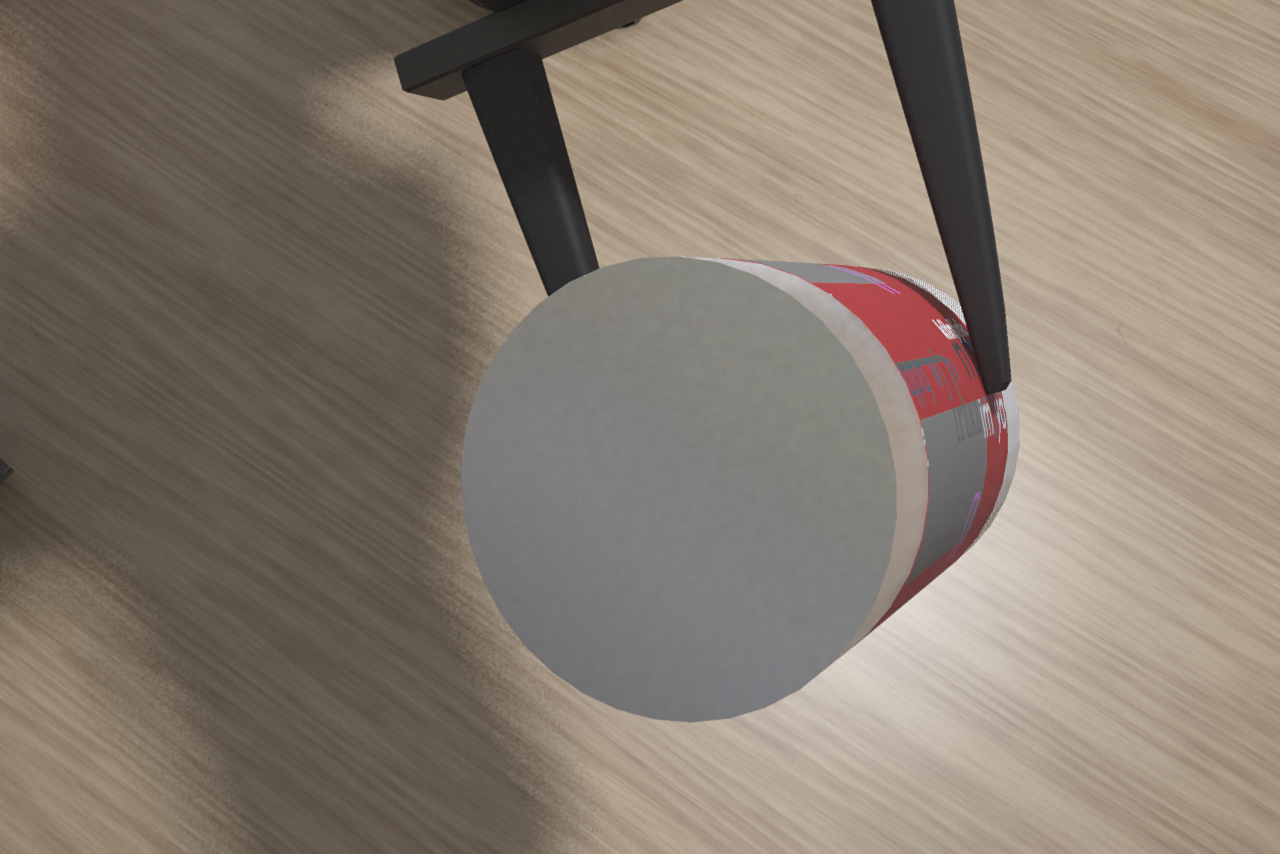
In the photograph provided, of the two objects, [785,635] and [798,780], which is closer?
[785,635]

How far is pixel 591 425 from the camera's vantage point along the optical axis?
167 mm

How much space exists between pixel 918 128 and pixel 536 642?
0.287 ft

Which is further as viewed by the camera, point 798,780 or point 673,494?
point 798,780

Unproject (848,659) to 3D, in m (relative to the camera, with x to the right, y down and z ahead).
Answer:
(0.061, 0.068, 0.441)

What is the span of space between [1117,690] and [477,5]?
310 millimetres

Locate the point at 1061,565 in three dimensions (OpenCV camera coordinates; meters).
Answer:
(0.125, 0.041, 0.451)

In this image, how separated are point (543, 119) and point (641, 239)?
271 millimetres

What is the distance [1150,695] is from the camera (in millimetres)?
435

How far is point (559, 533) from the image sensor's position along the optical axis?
0.17 meters

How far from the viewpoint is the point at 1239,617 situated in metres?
0.44

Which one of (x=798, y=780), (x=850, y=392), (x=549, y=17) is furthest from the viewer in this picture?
(x=798, y=780)

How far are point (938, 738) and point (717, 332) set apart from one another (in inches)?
11.76

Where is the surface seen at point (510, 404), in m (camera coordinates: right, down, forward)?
(-0.015, -0.003, 0.171)

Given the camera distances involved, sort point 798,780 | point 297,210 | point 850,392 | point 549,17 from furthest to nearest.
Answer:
point 297,210 → point 798,780 → point 549,17 → point 850,392

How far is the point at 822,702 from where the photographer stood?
1.431ft

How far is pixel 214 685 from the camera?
44.1 centimetres

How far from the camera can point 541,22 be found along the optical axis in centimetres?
22.1

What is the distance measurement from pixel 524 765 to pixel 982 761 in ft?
0.42

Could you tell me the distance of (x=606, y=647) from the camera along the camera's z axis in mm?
169

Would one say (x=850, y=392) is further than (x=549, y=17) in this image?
No

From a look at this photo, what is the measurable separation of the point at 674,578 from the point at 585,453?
0.056ft

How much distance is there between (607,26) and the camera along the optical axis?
22.7 centimetres
